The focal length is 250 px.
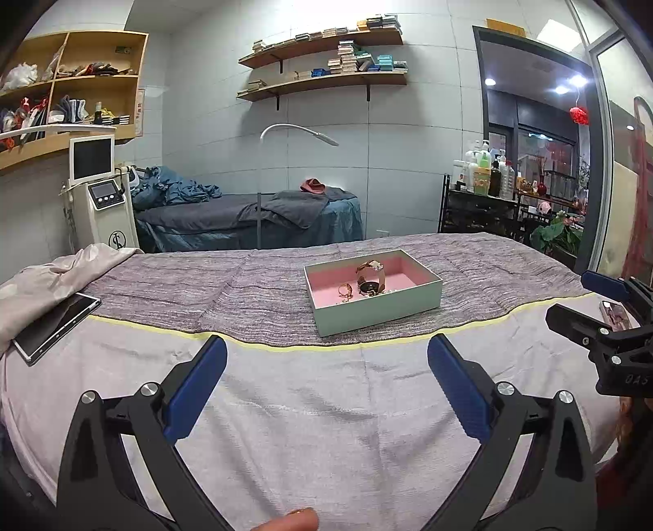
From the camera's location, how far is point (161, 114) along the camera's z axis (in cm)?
204.7

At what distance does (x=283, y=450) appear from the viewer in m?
0.173

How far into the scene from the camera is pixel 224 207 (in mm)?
1290

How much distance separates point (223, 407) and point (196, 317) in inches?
7.60

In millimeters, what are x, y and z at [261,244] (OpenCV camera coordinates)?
(-281, -84, 1076)

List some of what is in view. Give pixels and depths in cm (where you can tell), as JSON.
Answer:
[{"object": "gold ring", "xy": [347, 290]}, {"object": "machine", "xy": [102, 196]}, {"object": "bottle rack", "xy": [482, 204], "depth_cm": 89.5}, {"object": "pale green box", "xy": [380, 313], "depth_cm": 34.6}, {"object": "crumpled pillowcase", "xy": [49, 274]}, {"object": "gold watch", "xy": [370, 279]}]

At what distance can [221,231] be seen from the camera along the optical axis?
1.200 m

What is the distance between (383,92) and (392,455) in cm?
170.3

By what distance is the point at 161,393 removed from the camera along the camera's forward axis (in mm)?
61

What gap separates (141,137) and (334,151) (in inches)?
85.89

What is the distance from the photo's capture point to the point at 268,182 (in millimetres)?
1825

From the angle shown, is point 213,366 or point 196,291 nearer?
point 213,366

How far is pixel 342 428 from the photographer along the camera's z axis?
195 mm

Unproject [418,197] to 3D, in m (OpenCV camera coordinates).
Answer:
(0.579, -0.412, 1.456)

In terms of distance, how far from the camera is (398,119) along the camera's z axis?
1321 mm

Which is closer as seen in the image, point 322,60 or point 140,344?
point 140,344

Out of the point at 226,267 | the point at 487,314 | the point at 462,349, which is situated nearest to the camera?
the point at 462,349

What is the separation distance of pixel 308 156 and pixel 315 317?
1.548 m
